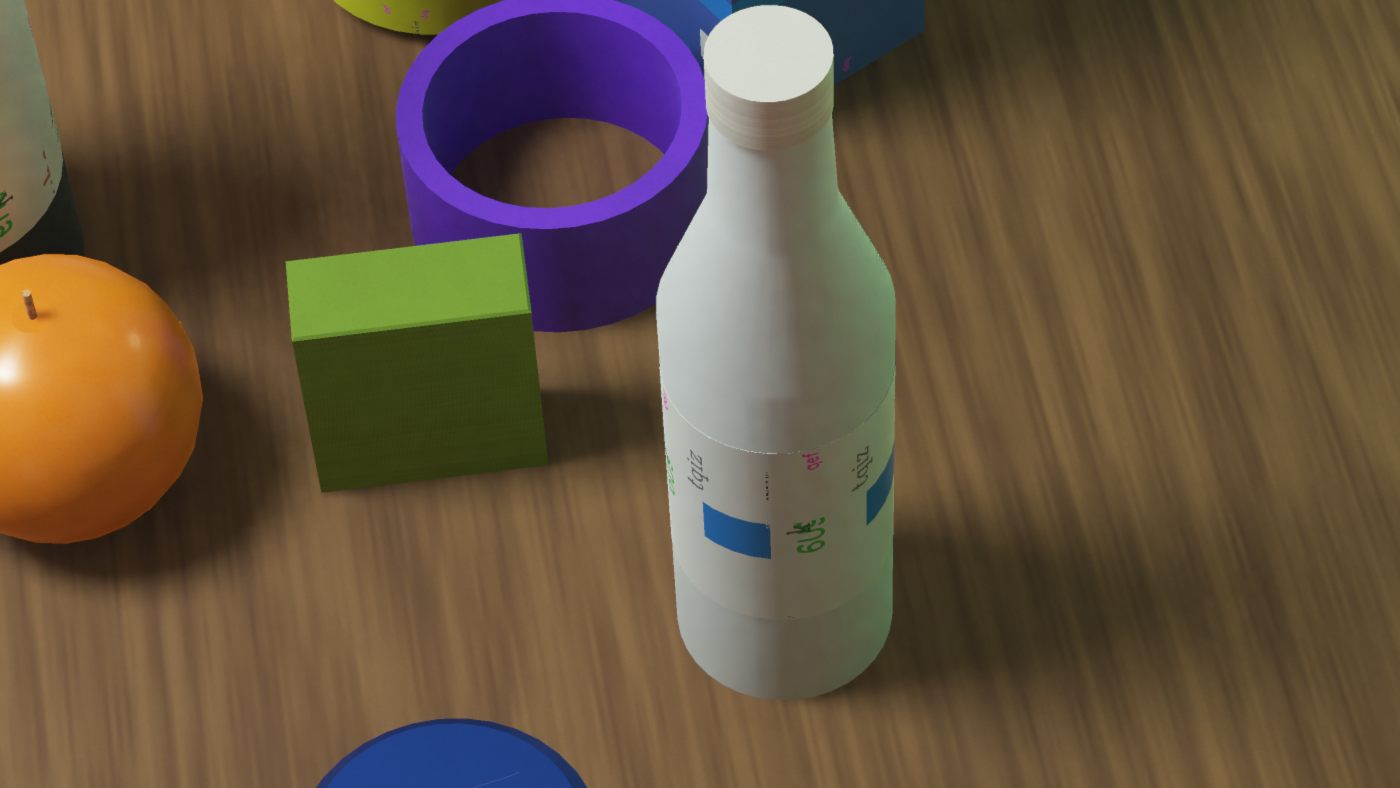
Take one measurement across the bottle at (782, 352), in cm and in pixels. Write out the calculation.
Physical size ≈ 5.9 cm
Edges: (659, 352), (894, 352)
Size in the image = 894 - 659 = 235 px
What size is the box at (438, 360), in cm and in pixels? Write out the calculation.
Physical size ≈ 6.5 cm
Edges: (299, 377), (535, 349)
Size in the image = √((535 - 299)² + (377 - 349)²) = 238 px
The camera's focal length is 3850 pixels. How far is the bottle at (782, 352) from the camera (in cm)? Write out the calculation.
Distance from the camera = focal length · physical size / size in the image = 3850 · 5.9 / 235 = 96.7 cm
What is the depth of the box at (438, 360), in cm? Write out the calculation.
Distance from the camera = focal length · physical size / size in the image = 3850 · 6.5 / 238 = 105.1 cm
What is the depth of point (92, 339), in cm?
104.7
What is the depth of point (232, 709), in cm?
106.0
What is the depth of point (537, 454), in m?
1.10
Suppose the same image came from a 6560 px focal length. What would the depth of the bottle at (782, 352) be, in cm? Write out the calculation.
Distance from the camera = focal length · physical size / size in the image = 6560 · 5.9 / 235 = 164.7 cm
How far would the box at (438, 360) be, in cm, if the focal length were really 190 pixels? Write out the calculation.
Distance from the camera = focal length · physical size / size in the image = 190 · 6.5 / 238 = 5.2 cm
